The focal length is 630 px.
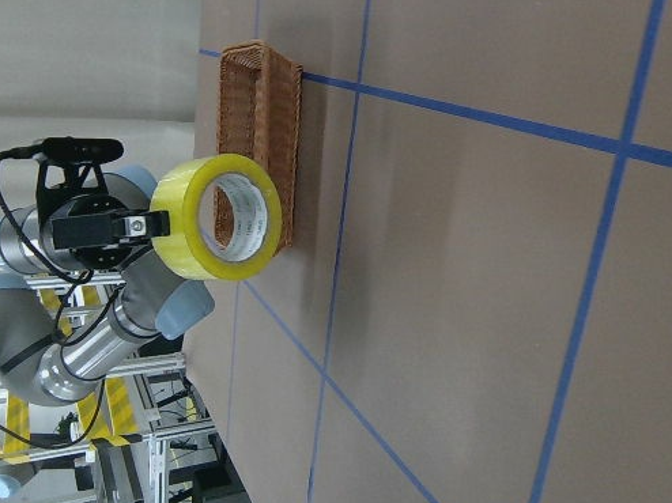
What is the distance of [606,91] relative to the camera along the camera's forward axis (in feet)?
1.46

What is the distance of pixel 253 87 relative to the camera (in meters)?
1.07

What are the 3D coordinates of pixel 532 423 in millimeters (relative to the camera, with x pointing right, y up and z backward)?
(163, -143, -526)

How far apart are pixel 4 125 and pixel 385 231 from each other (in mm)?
1523

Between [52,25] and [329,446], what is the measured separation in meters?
1.51

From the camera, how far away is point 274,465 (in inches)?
42.97

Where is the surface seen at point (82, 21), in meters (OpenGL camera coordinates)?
(-0.734, 0.667, -1.795)

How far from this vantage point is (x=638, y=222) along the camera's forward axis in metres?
0.43

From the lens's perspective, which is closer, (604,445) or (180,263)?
(604,445)

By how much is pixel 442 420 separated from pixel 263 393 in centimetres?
54.5

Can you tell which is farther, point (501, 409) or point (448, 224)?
point (448, 224)

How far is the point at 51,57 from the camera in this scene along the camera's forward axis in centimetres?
179.7

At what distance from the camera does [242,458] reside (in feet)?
4.09

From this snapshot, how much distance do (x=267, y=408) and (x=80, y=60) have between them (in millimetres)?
1268

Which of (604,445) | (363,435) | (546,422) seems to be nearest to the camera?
(604,445)

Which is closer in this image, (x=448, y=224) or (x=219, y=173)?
(x=219, y=173)

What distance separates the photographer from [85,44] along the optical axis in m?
1.82

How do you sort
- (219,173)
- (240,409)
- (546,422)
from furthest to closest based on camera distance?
(240,409) > (219,173) > (546,422)

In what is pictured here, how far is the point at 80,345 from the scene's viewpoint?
0.80m

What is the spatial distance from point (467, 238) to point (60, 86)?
1621 millimetres

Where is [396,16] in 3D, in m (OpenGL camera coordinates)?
(0.067, 0.260, -0.689)

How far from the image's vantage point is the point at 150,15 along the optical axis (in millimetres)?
1856

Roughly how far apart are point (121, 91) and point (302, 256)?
123.0 cm
